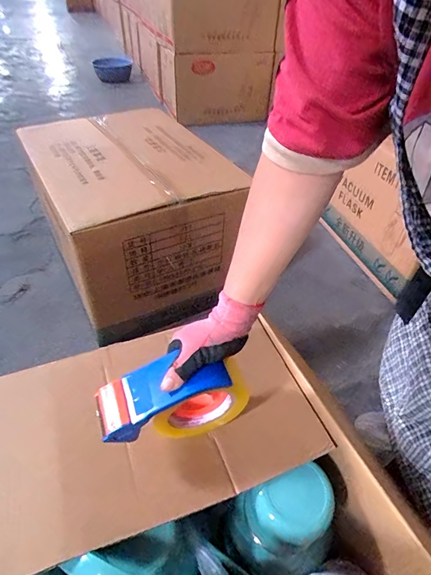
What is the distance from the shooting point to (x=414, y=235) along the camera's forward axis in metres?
0.287

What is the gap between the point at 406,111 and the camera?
229 millimetres

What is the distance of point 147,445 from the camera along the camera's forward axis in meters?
0.446

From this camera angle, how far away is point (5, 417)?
1.621ft

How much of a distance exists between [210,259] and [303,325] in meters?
0.369

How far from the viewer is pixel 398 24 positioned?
7.77 inches

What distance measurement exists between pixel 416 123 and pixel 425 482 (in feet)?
1.772

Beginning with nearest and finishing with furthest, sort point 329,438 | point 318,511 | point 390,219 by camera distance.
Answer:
1. point 318,511
2. point 329,438
3. point 390,219

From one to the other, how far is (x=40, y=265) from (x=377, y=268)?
122.2cm

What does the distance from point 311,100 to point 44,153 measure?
889 mm

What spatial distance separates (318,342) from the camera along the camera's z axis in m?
1.122

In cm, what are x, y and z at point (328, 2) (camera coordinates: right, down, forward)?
(7.0, -17.8, 22.2)

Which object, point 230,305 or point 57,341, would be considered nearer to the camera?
point 230,305

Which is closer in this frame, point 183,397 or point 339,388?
point 183,397

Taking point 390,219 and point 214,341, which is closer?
point 214,341

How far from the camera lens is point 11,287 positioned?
1237mm

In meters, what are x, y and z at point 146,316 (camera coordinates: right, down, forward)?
(-0.201, 0.084, 1.044)

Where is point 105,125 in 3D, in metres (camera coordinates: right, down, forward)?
(-0.378, -0.557, 1.229)

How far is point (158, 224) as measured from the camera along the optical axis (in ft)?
2.854

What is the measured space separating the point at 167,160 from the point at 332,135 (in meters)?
0.800

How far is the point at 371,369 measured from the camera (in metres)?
1.062

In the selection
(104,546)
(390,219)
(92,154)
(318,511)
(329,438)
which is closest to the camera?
(104,546)

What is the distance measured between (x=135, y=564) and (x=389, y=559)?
297 mm
